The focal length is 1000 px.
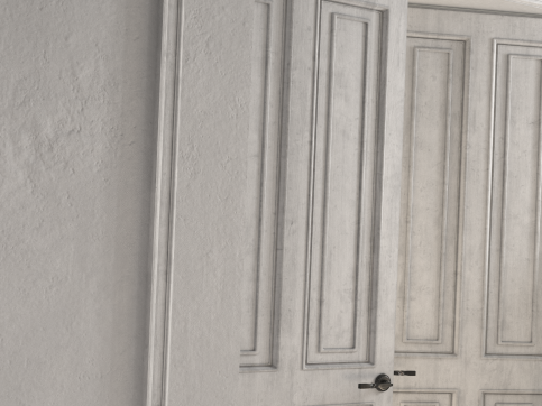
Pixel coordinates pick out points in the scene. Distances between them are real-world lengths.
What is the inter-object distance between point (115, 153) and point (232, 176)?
1.63 ft

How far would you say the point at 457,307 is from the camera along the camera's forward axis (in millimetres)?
4920

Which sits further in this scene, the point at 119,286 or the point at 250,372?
the point at 250,372

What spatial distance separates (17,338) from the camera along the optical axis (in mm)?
3667

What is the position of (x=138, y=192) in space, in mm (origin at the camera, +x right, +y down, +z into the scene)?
(-504, -39, 3891)

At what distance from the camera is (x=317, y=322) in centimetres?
430

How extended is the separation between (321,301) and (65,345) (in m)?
1.12

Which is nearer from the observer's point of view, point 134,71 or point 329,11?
point 134,71

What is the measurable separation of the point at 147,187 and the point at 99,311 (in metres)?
0.51

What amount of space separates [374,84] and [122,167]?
1248mm

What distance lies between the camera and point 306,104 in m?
4.27

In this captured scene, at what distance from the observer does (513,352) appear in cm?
495

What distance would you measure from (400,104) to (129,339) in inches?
63.6

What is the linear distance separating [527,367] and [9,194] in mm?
2702

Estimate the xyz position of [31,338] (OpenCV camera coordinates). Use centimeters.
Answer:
(-86, 49, 369)

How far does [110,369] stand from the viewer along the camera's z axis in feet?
12.5

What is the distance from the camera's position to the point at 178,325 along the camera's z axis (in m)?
3.95

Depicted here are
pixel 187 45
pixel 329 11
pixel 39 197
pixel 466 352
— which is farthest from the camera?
pixel 466 352

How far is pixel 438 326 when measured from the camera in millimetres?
4922

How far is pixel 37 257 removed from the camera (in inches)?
146

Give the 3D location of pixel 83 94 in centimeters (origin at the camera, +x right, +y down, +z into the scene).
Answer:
(-69, -40, 380)

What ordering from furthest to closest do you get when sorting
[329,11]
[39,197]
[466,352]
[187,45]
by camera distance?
[466,352], [329,11], [187,45], [39,197]

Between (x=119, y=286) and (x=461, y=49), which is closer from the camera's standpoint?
(x=119, y=286)
